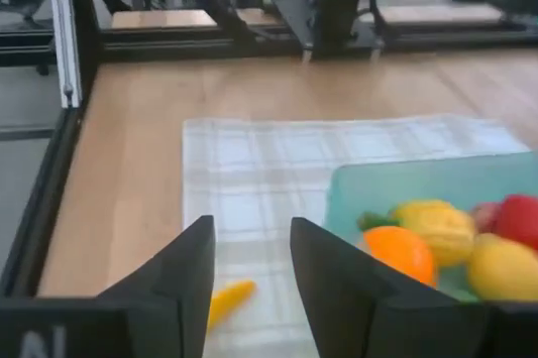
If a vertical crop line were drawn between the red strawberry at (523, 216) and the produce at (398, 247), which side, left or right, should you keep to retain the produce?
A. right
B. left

B

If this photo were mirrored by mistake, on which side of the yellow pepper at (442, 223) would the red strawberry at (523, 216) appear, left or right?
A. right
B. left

B

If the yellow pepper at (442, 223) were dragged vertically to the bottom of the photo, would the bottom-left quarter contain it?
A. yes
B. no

B

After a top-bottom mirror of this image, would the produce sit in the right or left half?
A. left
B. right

B

